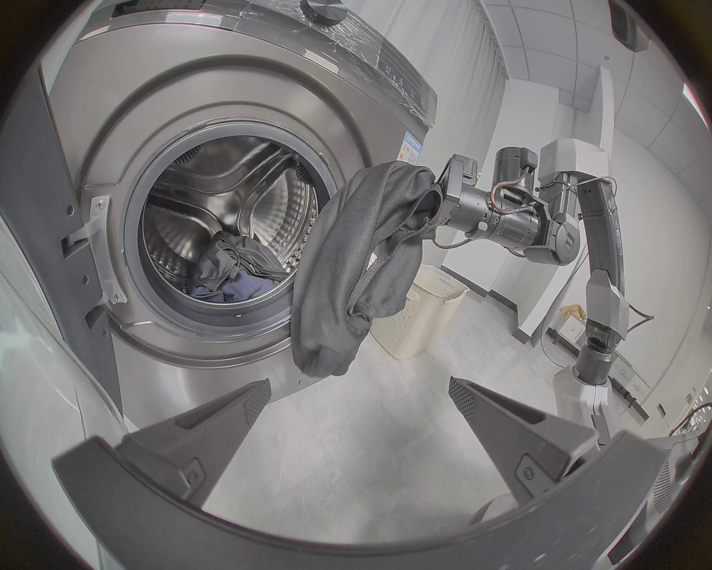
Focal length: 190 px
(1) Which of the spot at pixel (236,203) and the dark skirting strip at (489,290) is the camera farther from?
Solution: The dark skirting strip at (489,290).
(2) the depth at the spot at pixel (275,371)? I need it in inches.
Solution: 16.1 inches.
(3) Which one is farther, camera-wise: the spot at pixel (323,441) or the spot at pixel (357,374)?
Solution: The spot at pixel (357,374).
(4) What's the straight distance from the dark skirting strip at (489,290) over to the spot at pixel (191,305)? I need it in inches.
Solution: 113.7 inches.
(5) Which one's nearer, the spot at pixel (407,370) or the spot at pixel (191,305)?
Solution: The spot at pixel (191,305).
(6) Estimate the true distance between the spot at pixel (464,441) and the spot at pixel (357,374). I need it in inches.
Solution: 18.5 inches.
